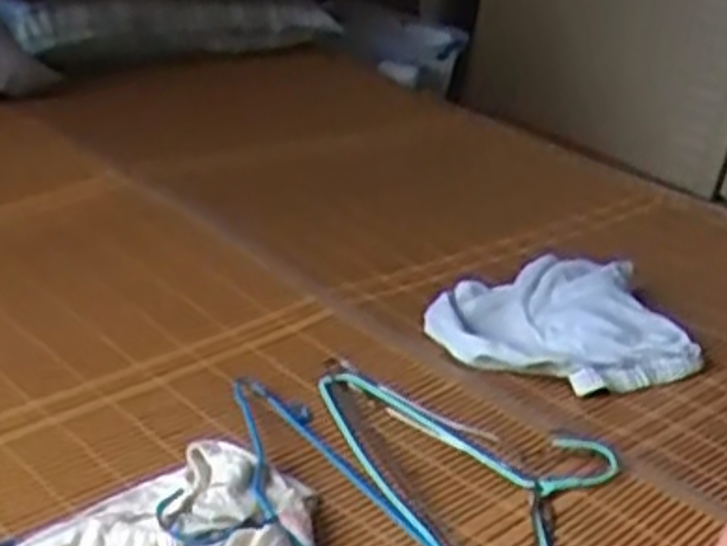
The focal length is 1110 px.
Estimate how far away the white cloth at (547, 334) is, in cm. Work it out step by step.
Opposite edges: (423, 322), (701, 348)
Physical span ≈ 29.6 cm
Span in the image = √((701 − 423)² + (348 − 322)²) = 279 px
Depth = focal length × physical span / span in the image = 1110 × 29.6 / 279 = 117.8 cm
